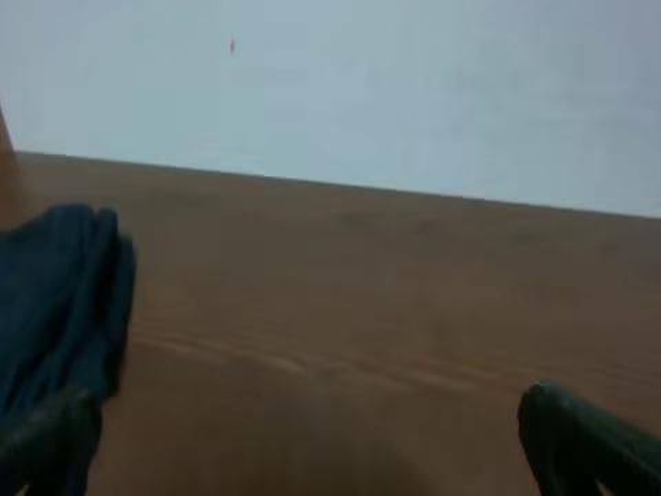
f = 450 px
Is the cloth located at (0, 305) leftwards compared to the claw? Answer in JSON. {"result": true}
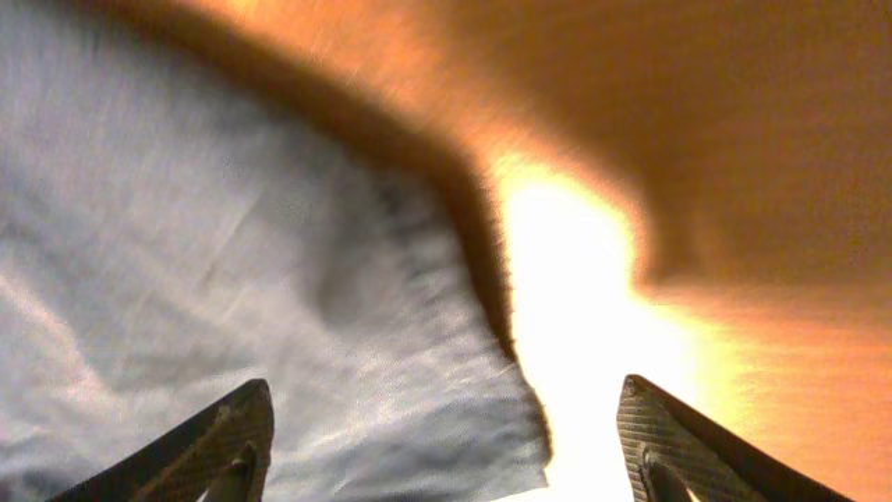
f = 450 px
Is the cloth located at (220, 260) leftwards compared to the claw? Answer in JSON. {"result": true}
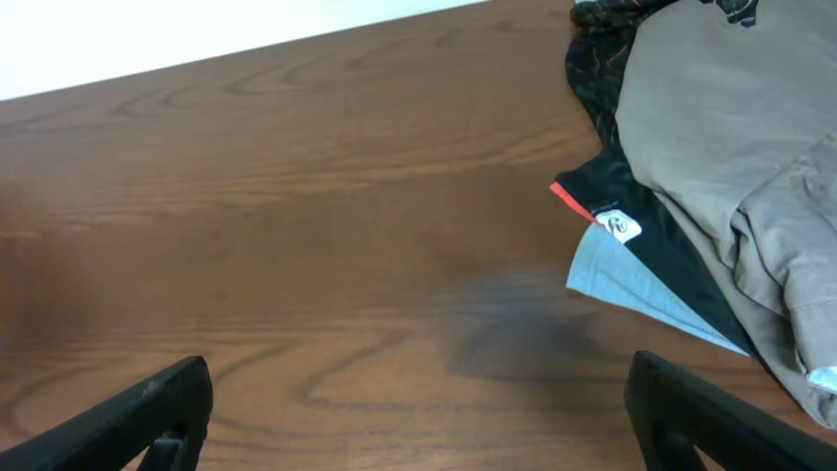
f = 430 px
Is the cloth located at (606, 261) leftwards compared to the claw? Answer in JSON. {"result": false}
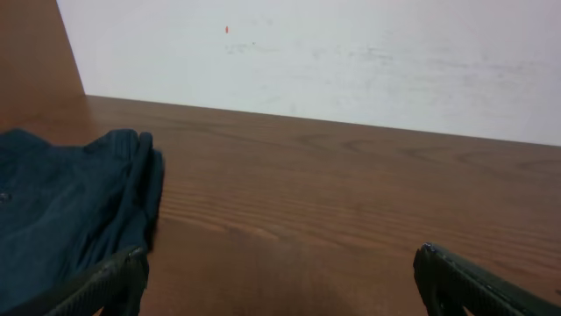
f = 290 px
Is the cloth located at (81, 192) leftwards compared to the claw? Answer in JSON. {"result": true}
